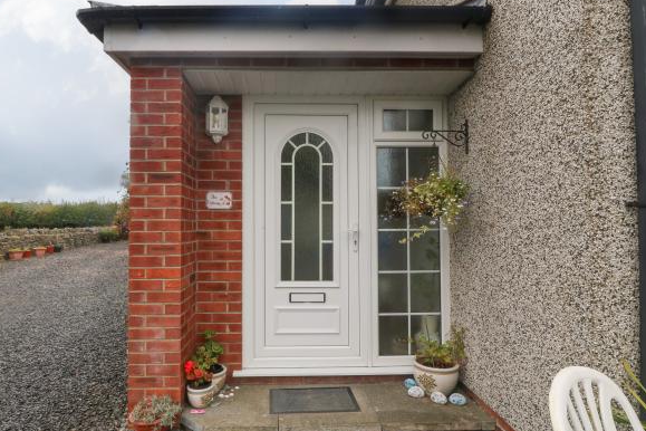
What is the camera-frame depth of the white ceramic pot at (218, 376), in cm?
318.7
